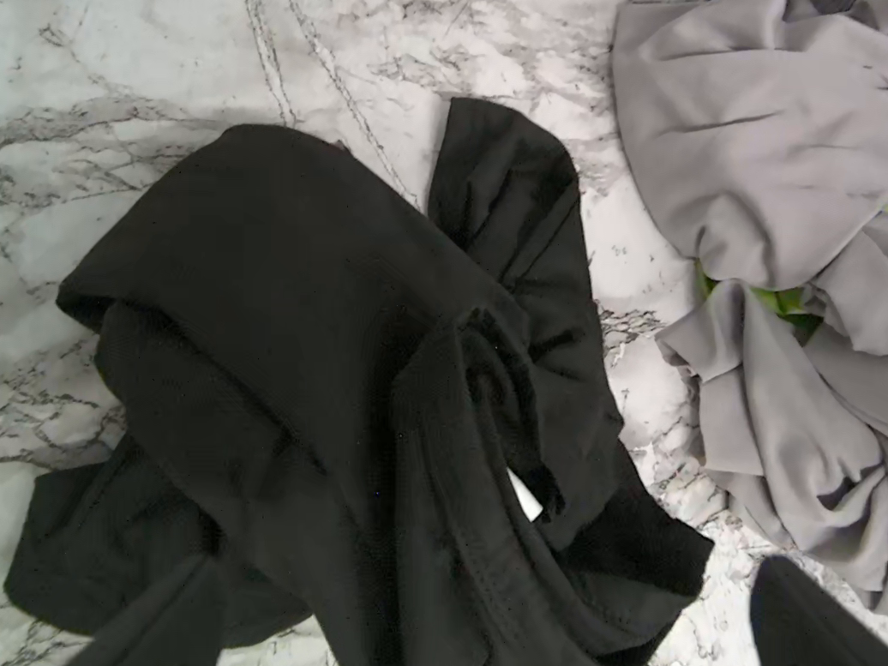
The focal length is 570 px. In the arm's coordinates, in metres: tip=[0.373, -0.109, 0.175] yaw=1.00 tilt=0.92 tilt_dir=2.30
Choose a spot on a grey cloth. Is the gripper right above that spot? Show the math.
Grey cloth: at (854, 457)
Going straight down, the gripper lands at: (372, 557)
Offset right in the picture ≈ 0.266 m
Offset up in the picture ≈ 0.039 m
Picture right, in the arm's axes = (cos(yaw), sin(yaw)) = (cos(1.00), sin(1.00)) = (0.540, 0.841)
Picture up, in the arm's axes = (-sin(yaw), cos(yaw)) = (-0.841, 0.540)
Move = offset right × picture right + offset up × picture up = 0.266 × (0.540, 0.841) + 0.039 × (-0.841, 0.540) = (0.111, 0.245) m
New position = tip + move = (0.373, -0.109) + (0.111, 0.245) = (0.484, 0.136) m
Length of the move = √(0.111² + 0.245²) = 0.269 m
Lined up (within 0.02 m)? 0.269 ≥ 0.02, so no
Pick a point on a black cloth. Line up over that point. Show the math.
Black cloth: at (351, 357)
Going straight down, the gripper lands at: (372, 557)
Offset right in the picture ≈ -0.012 m
Offset up in the picture ≈ 0.057 m
Picture right, in the arm's axes = (cos(yaw), sin(yaw)) = (cos(1.00), sin(1.00)) = (0.540, 0.841)
Picture up, in the arm's axes = (-sin(yaw), cos(yaw)) = (-0.841, 0.540)
Move = offset right × picture right + offset up × picture up = -0.012 × (0.540, 0.841) + 0.057 × (-0.841, 0.540) = (-0.054, 0.021) m
New position = tip + move = (0.373, -0.109) + (-0.054, 0.021) = (0.319, -0.088) m
Length of the move = √((-0.054)² + 0.021²) = 0.058 m
Already lined up (within 0.02 m)? 0.058 ≥ 0.02, so no
